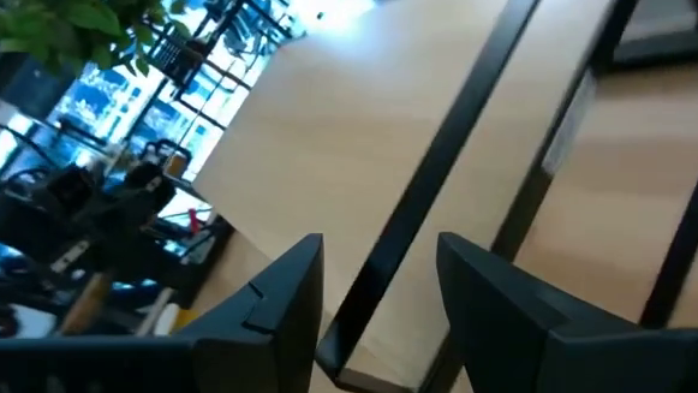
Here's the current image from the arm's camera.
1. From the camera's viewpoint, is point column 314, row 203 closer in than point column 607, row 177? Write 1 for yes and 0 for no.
1
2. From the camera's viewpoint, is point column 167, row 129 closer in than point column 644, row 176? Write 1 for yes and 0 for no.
0
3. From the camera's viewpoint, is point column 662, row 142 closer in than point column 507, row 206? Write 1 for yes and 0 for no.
0
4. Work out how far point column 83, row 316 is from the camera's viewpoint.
I'd estimate 147.7 centimeters.
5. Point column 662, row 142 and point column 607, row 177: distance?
Estimated: 3.5 centimeters.
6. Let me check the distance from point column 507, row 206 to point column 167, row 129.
It's about 451.7 centimeters.
